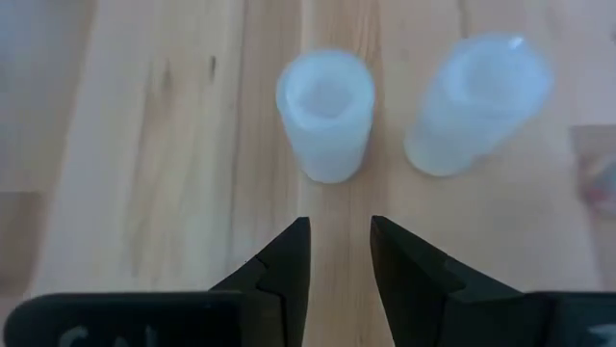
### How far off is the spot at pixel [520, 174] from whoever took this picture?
14.5 centimetres.

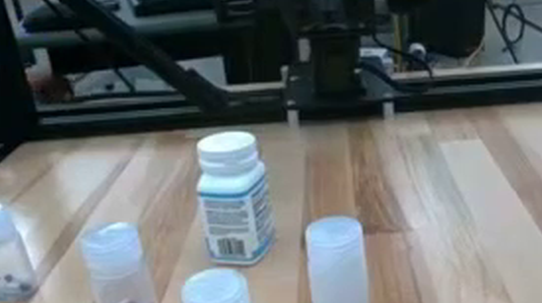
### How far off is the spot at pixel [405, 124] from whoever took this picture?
68.6 centimetres.

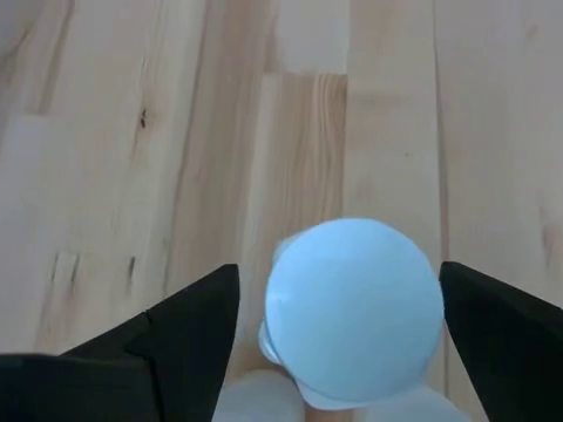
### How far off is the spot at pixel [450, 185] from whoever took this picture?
16.8 centimetres.

